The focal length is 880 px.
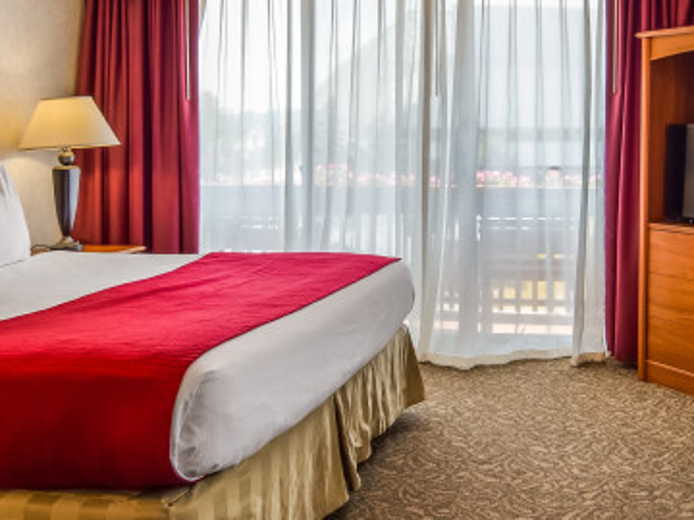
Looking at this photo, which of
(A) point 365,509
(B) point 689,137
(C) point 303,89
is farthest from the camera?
(C) point 303,89

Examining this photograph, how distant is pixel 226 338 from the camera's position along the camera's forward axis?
7.26 ft

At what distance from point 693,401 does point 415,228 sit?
1.91m

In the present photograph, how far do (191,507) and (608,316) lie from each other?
343cm

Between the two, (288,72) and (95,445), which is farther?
(288,72)

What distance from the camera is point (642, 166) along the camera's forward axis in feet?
14.4

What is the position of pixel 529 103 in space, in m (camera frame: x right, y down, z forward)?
(1.04, -0.89, 4.92)

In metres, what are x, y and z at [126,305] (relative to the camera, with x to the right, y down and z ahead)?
(-0.65, 0.14, 2.76)

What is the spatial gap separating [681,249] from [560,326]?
1.01 metres

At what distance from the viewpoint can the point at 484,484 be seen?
3086 mm

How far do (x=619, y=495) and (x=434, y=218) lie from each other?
2493 mm

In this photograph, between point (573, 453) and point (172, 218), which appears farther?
point (172, 218)

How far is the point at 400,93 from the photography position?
513 cm

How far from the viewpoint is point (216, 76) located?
5.47 meters

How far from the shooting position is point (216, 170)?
5.51 m

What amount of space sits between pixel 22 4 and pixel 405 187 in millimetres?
2278

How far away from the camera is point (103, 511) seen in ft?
6.30

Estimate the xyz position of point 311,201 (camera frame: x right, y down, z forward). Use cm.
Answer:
(-20, -35, 532)

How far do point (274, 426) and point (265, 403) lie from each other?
101 mm

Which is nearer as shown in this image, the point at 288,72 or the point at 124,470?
the point at 124,470

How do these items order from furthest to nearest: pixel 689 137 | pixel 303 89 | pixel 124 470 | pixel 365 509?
pixel 303 89 > pixel 689 137 > pixel 365 509 > pixel 124 470

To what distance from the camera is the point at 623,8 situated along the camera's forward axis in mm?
4663

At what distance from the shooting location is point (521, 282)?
499 cm
